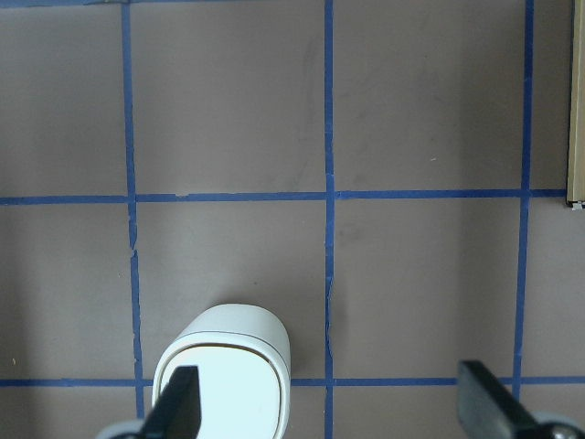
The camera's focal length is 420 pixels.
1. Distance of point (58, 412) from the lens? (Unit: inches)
21.7
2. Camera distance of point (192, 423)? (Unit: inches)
5.3
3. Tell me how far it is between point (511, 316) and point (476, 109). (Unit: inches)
10.3
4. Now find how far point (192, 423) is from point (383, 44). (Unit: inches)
18.6
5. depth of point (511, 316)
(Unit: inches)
20.8
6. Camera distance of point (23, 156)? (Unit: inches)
20.3
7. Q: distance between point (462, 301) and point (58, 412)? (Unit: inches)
21.3
